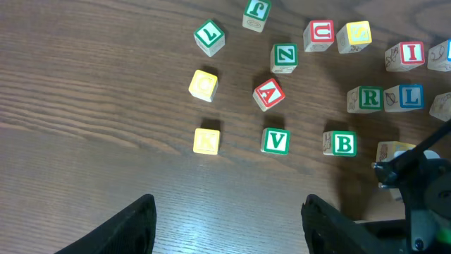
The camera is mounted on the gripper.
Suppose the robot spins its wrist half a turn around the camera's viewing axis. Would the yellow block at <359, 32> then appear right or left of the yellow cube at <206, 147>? Left
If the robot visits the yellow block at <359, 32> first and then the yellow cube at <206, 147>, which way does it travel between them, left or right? Left
